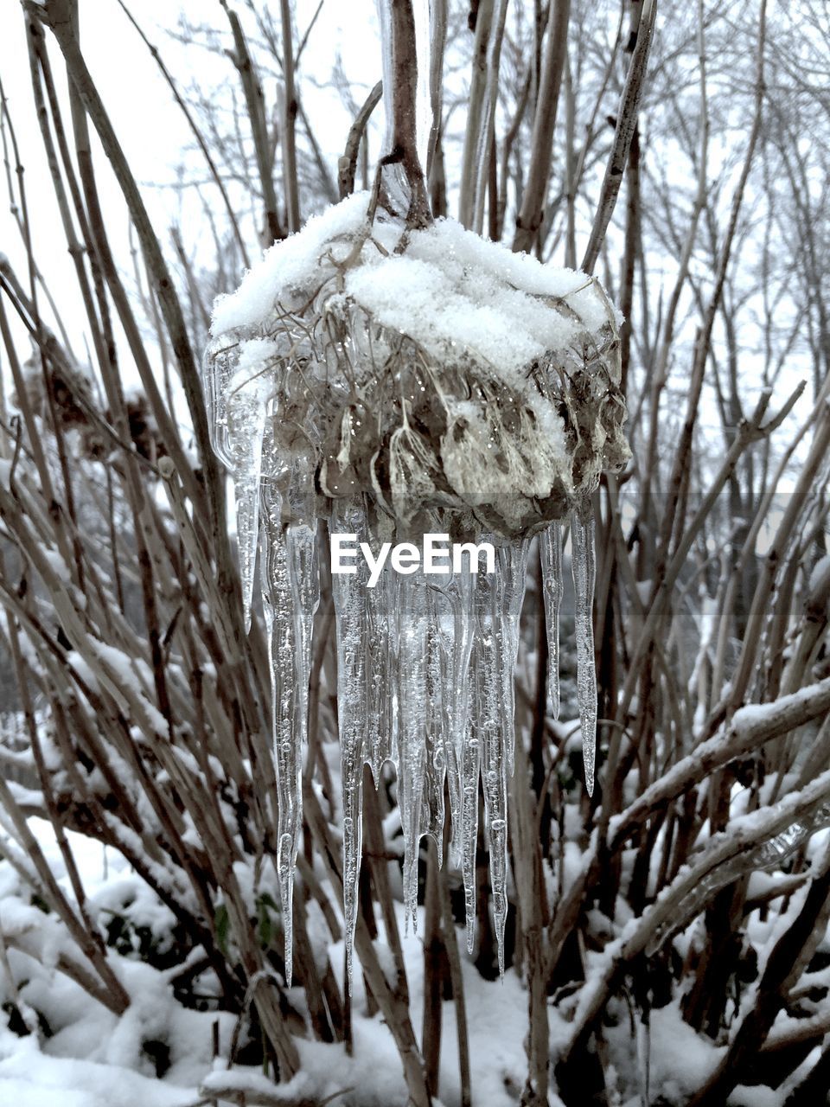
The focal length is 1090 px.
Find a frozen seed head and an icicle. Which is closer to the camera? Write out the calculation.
Frozen seed head: pixel (422, 374), depth ≈ 32.4 cm
Icicle: pixel (284, 702), depth ≈ 42.8 cm
Comparison: 32.4 < 42.8
Answer: frozen seed head
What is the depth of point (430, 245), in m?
0.34
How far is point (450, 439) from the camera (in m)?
0.32
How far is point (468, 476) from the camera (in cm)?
31.5
